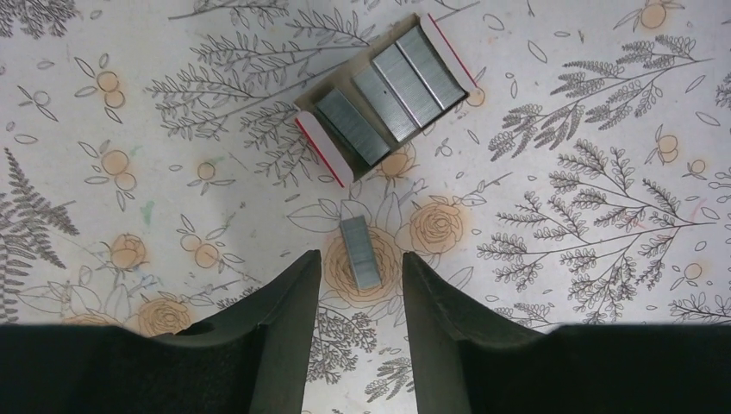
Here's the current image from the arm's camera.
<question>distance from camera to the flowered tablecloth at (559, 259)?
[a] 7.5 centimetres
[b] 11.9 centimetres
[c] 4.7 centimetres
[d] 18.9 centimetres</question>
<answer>d</answer>
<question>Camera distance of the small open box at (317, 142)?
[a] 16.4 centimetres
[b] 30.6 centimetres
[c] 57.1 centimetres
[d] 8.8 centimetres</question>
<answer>a</answer>
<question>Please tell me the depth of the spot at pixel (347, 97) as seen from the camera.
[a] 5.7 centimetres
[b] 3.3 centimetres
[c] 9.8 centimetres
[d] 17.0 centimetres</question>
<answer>d</answer>
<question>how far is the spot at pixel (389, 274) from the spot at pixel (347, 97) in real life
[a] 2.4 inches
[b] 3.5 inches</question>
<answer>b</answer>
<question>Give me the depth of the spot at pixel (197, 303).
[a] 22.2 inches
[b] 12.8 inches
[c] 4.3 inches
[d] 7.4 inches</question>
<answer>d</answer>
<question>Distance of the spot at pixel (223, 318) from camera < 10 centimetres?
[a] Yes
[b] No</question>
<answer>a</answer>
